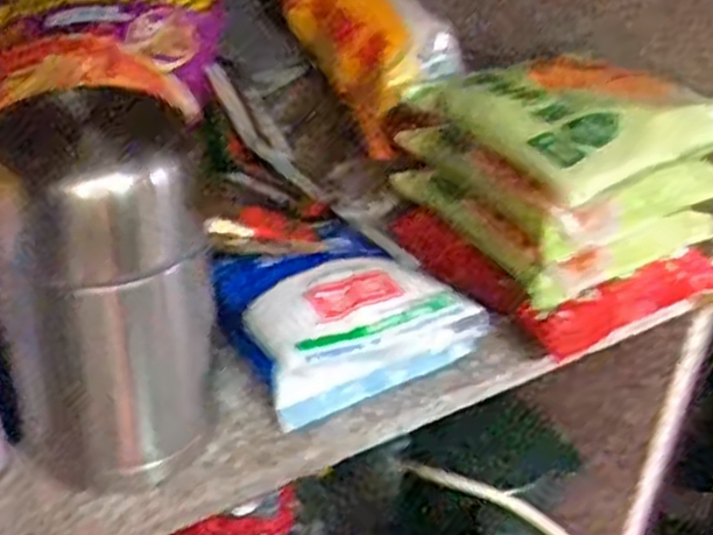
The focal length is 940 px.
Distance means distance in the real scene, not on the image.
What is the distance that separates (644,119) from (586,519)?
37.4cm

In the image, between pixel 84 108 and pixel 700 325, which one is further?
pixel 700 325

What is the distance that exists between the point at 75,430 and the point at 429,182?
28.6 cm

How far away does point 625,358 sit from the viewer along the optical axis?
696 millimetres

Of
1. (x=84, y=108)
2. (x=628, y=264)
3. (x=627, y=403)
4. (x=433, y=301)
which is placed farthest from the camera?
(x=627, y=403)

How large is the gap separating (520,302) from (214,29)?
28.7cm

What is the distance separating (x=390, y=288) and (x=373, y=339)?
0.118 feet

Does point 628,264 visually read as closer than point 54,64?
Yes

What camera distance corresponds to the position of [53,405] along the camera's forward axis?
45.1 centimetres

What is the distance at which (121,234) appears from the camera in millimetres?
412

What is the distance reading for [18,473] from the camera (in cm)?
46.5

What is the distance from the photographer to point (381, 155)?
0.659 meters

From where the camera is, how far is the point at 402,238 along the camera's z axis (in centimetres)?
66.0

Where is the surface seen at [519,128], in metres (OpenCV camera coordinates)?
(0.093, -0.080, 0.556)

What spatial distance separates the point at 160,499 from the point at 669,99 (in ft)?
1.206

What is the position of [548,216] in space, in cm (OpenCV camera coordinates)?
(10.5, -2.9, 53.6)

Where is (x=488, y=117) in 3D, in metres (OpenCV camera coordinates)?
(0.077, -0.089, 0.566)

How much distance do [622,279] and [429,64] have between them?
0.198 m

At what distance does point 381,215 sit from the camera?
672 mm

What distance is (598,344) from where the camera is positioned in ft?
1.968

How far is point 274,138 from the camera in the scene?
67.0 centimetres

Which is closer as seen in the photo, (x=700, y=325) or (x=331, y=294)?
(x=331, y=294)

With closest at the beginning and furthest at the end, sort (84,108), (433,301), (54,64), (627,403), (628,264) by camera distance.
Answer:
(84,108) → (433,301) → (628,264) → (54,64) → (627,403)
